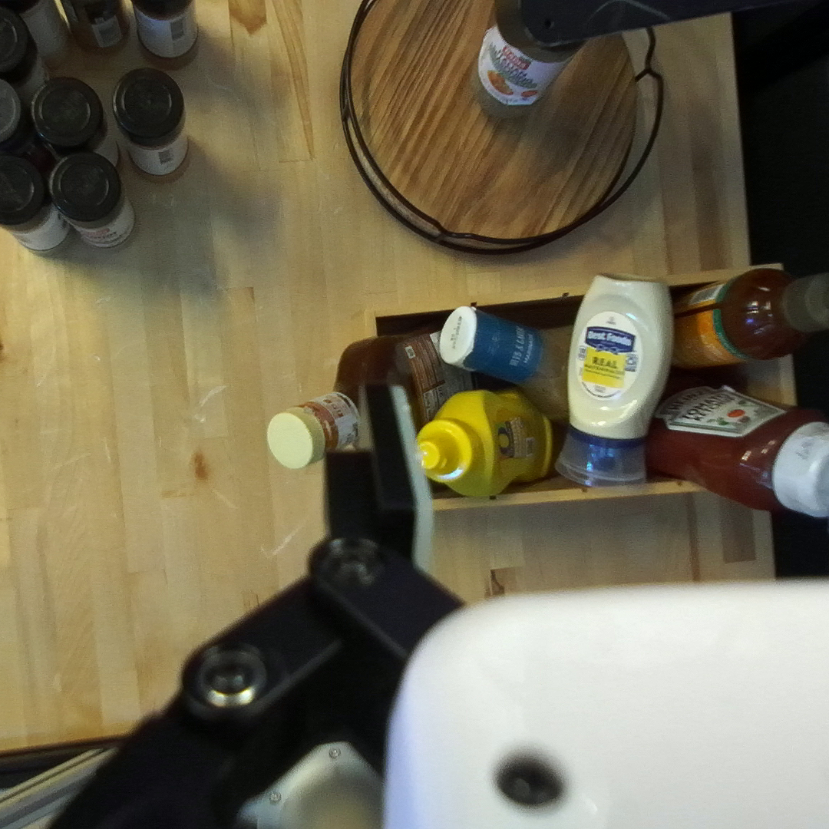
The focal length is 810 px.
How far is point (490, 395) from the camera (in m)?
0.547
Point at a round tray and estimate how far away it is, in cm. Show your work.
Pixel: (490, 183)
Endpoints: (342, 88), (624, 166)
Apparent size = √((624 - 342)² + (166 - 88)²) = 293 px
Physical size ≈ 22.8 cm
Depth = focal length · physical size / apparent size = 810 · 22.8 / 293 = 63.0 cm
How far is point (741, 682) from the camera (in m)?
0.077
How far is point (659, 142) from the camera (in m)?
0.657
